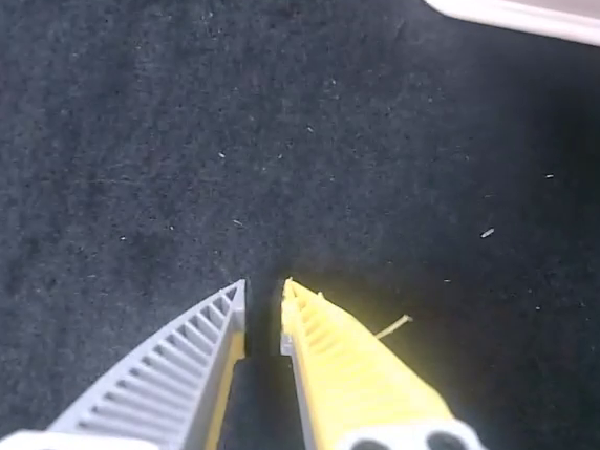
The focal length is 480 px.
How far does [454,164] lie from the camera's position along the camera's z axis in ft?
0.451

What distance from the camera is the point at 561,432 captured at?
0.133 metres

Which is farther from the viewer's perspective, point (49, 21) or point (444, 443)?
point (49, 21)

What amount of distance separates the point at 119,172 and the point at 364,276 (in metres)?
0.078

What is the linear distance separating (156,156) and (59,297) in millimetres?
49

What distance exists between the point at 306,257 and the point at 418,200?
0.036 meters

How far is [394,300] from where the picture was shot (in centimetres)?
13.6

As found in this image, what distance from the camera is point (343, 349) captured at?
10.1 centimetres

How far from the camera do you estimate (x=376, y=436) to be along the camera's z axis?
0.251 feet

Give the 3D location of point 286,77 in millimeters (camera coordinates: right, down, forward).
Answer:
(-4, -44, 140)

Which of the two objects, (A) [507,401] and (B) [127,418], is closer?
(B) [127,418]

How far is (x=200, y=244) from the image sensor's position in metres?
0.138

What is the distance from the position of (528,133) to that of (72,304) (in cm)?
14.0

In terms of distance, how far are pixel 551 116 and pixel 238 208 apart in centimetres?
9.4

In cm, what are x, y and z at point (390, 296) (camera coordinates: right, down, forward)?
(2.6, 2.0, 13.6)

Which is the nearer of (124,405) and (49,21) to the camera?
(124,405)

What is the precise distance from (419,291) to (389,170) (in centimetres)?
3.5

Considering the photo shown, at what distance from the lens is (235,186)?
0.456 feet

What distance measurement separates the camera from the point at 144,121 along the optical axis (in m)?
0.140

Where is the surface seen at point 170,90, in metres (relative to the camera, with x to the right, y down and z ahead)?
(-0.038, -0.040, 0.140)

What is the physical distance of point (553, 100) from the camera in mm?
138
